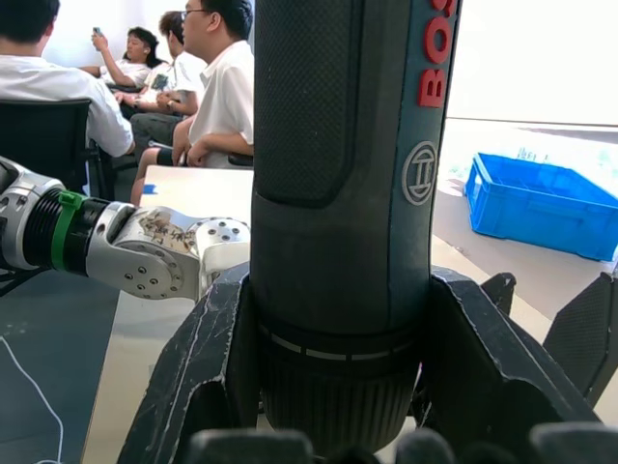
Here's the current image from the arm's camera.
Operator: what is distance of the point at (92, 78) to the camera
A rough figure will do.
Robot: 46 in
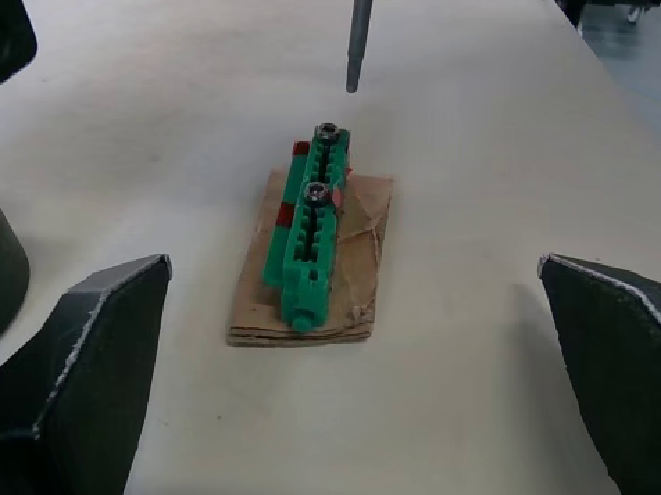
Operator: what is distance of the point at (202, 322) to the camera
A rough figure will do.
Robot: 4 in
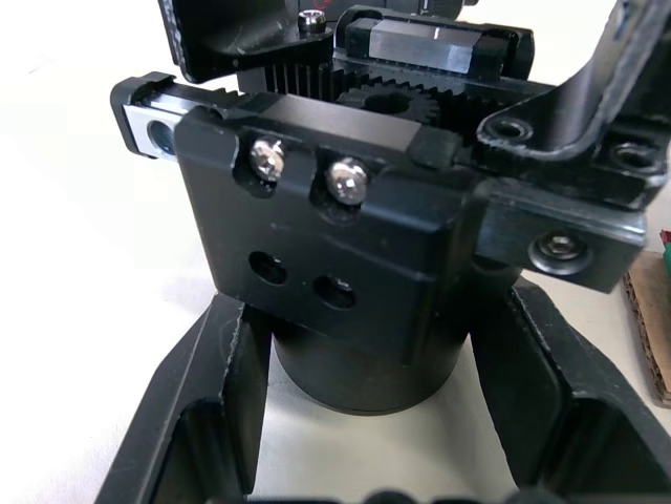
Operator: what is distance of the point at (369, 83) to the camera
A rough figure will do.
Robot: 3 in
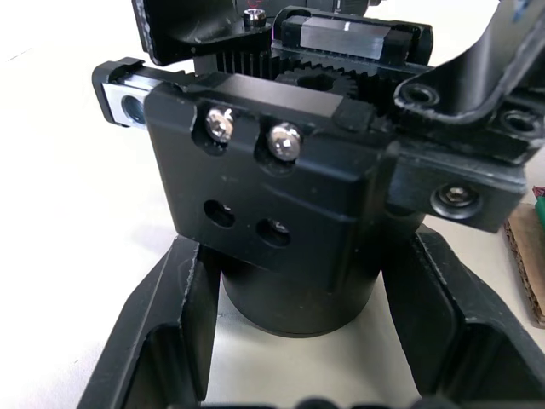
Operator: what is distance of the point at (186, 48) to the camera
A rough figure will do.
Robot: 3 in
